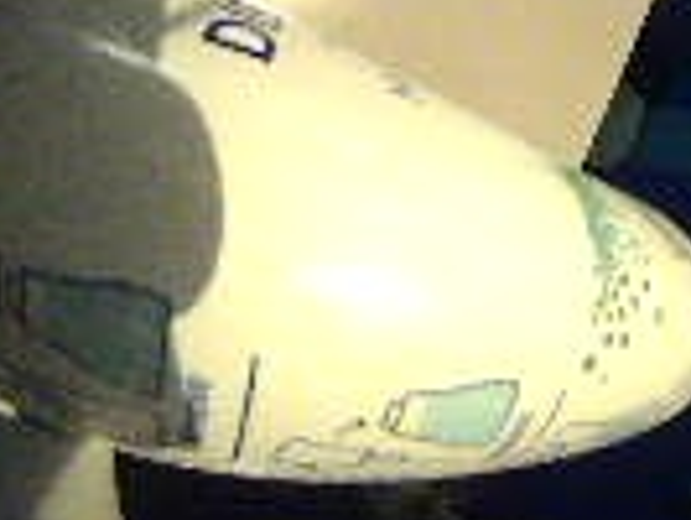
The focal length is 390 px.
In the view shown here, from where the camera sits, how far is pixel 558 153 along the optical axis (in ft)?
1.293

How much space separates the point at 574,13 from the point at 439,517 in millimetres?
1359

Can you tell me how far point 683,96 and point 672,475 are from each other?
4.958 ft

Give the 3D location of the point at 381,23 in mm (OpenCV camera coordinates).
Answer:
(16, -179, 274)

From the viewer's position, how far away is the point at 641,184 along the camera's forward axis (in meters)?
1.194

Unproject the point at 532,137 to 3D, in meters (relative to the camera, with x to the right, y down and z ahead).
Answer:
(0.193, -0.129, 0.370)

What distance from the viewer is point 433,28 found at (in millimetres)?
287

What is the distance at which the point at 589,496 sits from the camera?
1.343 metres

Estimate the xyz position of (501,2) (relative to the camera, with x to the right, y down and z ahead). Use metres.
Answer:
(0.127, -0.237, 0.291)

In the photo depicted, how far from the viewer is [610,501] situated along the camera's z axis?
125.7 centimetres

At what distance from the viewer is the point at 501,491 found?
170.7 cm

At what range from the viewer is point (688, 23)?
65.2cm

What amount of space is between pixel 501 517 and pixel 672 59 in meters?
2.181

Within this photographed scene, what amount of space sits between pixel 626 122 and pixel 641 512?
5.126 feet

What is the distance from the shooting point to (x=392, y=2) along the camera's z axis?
26.8 centimetres

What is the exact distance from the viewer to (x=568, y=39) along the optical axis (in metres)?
0.331

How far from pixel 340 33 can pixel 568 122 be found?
0.288m
